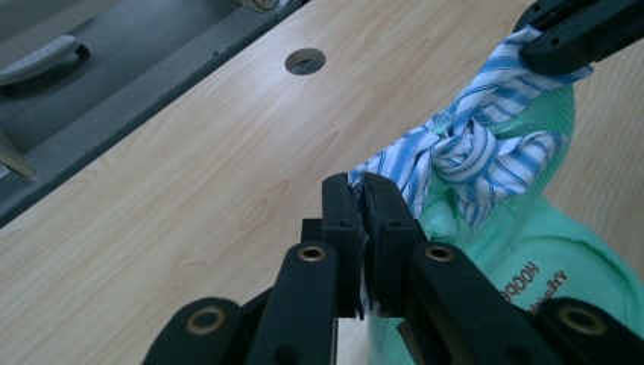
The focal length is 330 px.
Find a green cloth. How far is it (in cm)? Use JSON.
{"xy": [539, 254], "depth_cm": 23.1}
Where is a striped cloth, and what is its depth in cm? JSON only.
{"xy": [488, 166], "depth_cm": 11.8}
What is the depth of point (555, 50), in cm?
12.2
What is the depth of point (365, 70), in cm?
37.0
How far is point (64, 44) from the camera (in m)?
1.330
